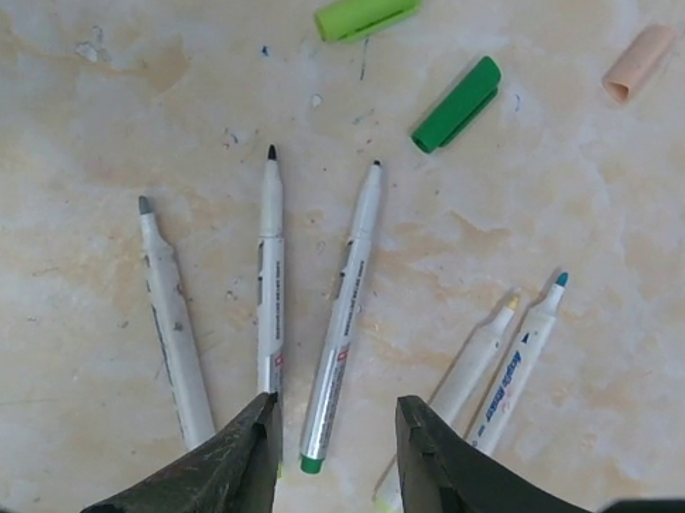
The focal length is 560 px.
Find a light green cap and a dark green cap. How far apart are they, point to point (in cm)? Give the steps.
Light green cap: pixel (369, 7), depth ~ 20.2 cm
Dark green cap: pixel (456, 105), depth ~ 21.5 cm
Offset in the image plane ~ 4.7 cm
Depth offset = 21.5 - 20.2 = 1.3 cm
Total distance = sqrt(offset in the image plane**2 + depth offset**2) = sqrt(4.7**2 + 1.3**2) = 4.9 cm
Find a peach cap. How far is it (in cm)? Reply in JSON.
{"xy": [640, 62], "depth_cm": 22.6}
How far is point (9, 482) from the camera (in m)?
0.22
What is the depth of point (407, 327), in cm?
23.7
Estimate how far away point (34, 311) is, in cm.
21.2
